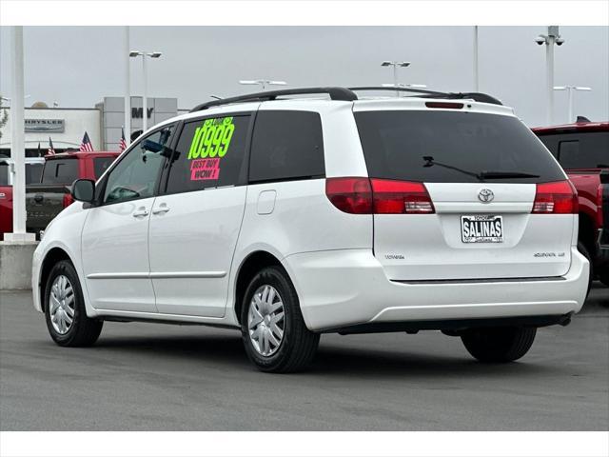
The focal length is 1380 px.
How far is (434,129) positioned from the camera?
8992 millimetres

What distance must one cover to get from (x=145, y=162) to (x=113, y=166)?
0.55 m

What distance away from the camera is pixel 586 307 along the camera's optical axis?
15625mm

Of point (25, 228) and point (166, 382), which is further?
point (25, 228)

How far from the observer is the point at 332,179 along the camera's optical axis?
8664 mm

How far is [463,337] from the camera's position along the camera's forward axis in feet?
33.9

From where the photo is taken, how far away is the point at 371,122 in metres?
8.89

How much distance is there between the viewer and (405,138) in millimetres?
8859

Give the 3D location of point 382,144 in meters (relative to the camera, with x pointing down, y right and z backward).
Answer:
(-0.54, 0.49, -8.80)

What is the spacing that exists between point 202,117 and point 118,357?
1.97m

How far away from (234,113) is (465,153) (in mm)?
1819

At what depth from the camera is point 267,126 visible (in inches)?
373

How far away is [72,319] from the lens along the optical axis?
11367mm

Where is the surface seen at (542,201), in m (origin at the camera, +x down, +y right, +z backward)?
(-0.18, 1.57, -9.12)

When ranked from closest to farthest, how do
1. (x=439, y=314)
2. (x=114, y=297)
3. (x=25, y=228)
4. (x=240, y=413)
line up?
(x=240, y=413)
(x=439, y=314)
(x=114, y=297)
(x=25, y=228)

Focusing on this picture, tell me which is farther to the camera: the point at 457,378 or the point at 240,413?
the point at 457,378

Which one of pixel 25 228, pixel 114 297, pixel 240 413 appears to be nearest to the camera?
pixel 240 413

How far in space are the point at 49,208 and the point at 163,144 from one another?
38.7 ft

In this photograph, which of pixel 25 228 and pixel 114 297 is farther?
pixel 25 228

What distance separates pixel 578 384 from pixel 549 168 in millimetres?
1470

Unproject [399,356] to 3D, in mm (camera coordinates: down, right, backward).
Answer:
(993, 734, -10734)

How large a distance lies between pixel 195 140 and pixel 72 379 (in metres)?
2.10

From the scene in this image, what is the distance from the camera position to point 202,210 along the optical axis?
9773 millimetres
